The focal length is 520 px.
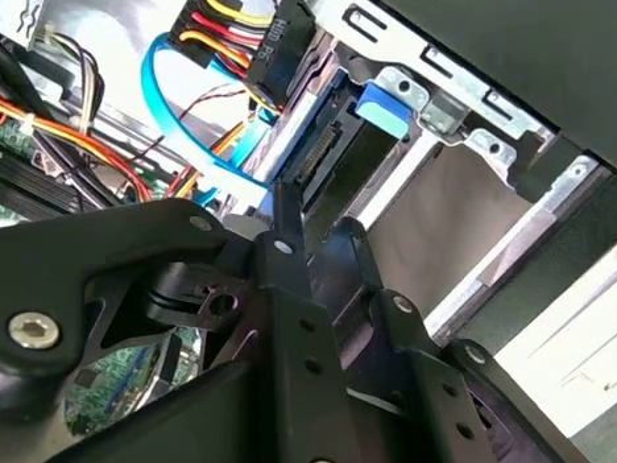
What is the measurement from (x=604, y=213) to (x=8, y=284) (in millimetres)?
162

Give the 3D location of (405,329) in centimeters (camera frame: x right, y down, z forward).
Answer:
(2.1, 2.2, 11.7)

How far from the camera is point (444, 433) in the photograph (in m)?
0.082

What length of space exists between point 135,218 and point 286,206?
50mm

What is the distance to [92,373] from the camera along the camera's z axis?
397 mm

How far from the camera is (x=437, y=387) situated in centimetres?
9.3

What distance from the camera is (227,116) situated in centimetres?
32.3

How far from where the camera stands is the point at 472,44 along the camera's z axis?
0.141 m

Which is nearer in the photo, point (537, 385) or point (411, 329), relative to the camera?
point (411, 329)

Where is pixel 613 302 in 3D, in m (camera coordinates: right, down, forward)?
(0.223, 0.052, 0.391)

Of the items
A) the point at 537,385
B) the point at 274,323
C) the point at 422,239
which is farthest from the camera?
the point at 537,385

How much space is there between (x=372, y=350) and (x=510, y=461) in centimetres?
3.5

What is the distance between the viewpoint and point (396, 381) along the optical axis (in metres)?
0.101

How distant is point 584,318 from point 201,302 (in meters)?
0.373

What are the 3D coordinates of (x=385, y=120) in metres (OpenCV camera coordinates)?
(0.023, -0.033, 0.161)

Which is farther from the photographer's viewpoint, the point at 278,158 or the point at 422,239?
the point at 422,239

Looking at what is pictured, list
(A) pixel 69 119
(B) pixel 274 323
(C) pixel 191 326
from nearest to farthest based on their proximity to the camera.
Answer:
(B) pixel 274 323, (C) pixel 191 326, (A) pixel 69 119

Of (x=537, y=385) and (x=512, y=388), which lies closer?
(x=512, y=388)

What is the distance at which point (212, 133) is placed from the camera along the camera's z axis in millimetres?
328

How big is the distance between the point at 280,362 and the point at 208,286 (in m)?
0.034

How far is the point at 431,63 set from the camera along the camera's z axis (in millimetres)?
147

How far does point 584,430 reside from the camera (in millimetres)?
1661
